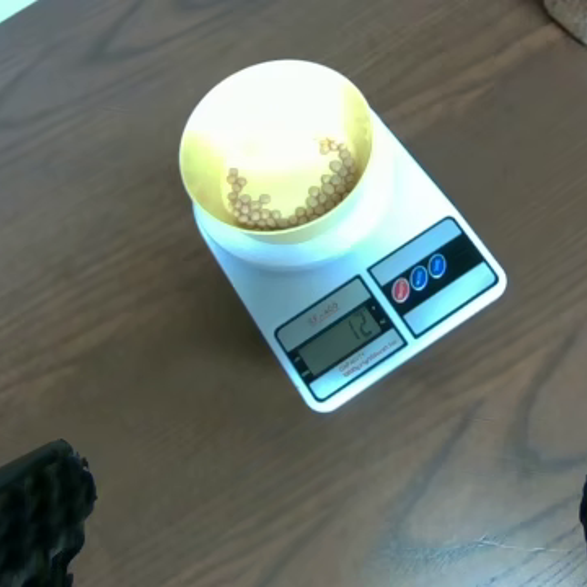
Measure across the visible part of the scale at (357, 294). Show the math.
Real size ≈ 15.0 cm
Edges: (252, 316), (439, 191)
Apparent size = √((439 - 252)² + (316 - 191)²) = 225 px
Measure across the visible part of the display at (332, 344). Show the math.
Real size ≈ 5.2 cm
Edges: (305, 363), (373, 318)
Apparent size = √((373 - 305)² + (363 - 318)²) = 82 px
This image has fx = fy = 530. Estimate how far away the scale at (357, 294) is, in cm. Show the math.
Distance = focal length · real size / apparent size = 530 · 15.0 / 225 = 35.3 cm
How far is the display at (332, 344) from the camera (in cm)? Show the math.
Distance = focal length · real size / apparent size = 530 · 5.2 / 82 = 33.6 cm
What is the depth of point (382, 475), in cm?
32.6
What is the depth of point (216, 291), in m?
0.38
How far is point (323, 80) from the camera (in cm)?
32.9
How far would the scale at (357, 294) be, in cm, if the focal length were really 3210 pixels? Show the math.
Distance = focal length · real size / apparent size = 3210 · 15.0 / 225 = 214.0 cm
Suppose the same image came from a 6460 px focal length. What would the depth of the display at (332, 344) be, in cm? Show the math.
Distance = focal length · real size / apparent size = 6460 · 5.2 / 82 = 409.7 cm
